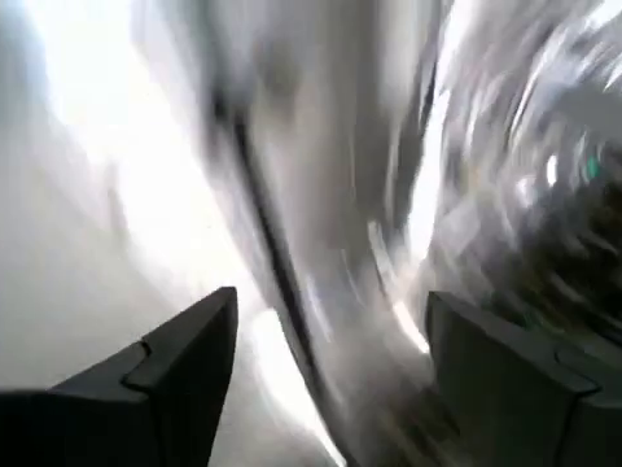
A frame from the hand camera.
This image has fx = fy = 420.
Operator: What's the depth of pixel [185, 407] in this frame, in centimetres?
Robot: I'd estimate 7.1 centimetres.
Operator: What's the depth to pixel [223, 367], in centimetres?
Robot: Its depth is about 9.2 centimetres.
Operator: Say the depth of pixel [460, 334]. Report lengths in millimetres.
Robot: I'd say 88 millimetres.
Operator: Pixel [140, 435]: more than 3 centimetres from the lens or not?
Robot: yes
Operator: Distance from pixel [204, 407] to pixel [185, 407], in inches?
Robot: Roughly 0.5 inches.
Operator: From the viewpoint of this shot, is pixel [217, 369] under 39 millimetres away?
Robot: no
